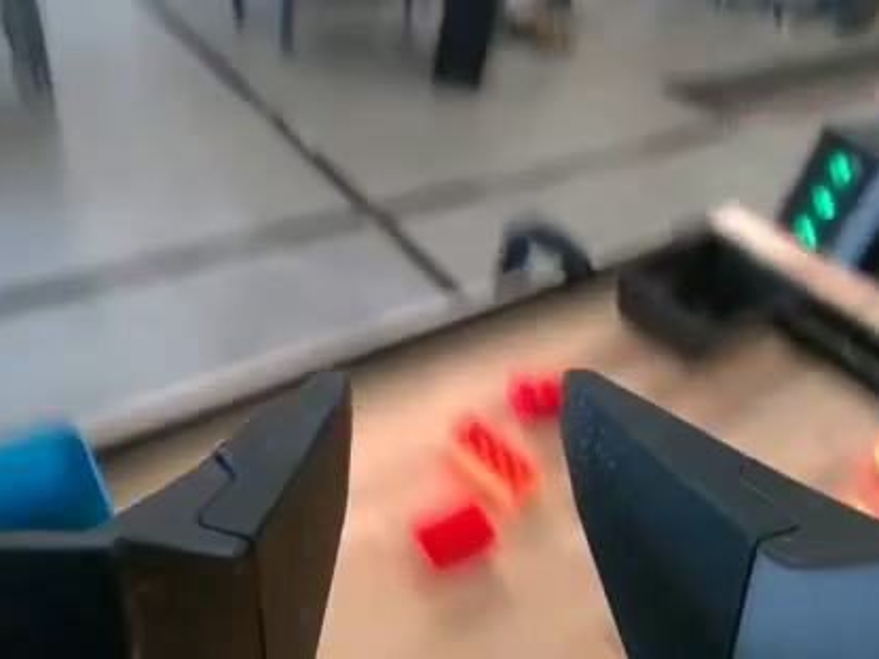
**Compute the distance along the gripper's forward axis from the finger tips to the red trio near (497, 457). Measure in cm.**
29.8

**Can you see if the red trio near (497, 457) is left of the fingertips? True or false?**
False.

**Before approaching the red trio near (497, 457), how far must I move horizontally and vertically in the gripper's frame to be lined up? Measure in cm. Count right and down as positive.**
[5.0, 21.2]

